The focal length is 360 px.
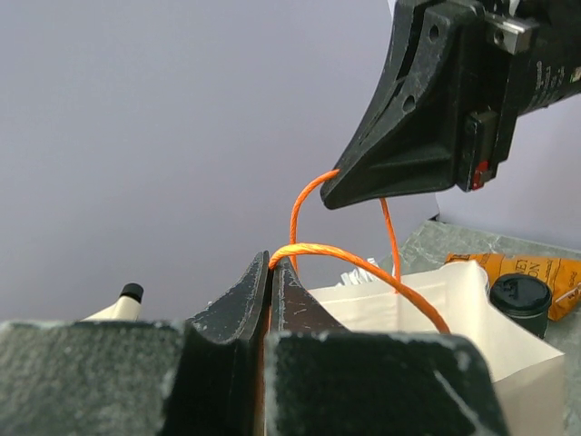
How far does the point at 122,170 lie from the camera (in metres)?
0.596

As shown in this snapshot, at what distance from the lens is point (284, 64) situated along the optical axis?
0.708m

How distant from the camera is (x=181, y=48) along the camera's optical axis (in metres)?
0.602

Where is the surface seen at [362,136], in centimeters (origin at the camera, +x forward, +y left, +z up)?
(20.9, -4.3, 4.9)

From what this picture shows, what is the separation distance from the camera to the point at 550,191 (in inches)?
30.23

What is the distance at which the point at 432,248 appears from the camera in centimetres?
94.4

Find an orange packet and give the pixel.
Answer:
(540, 271)

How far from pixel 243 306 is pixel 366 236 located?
876 millimetres

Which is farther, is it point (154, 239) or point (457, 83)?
point (154, 239)

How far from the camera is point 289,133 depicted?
749 millimetres

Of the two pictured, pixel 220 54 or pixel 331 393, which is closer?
pixel 331 393

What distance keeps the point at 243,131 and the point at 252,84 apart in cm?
9.1

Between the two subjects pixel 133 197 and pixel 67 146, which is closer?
pixel 67 146

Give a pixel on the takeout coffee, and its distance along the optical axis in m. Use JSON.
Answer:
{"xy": [519, 296], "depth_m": 0.586}

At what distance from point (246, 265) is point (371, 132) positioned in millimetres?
596

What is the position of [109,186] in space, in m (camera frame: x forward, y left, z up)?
(0.591, 0.301, 0.056)

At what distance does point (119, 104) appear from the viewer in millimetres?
571

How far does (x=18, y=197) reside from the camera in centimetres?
53.0

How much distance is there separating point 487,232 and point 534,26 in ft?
2.873
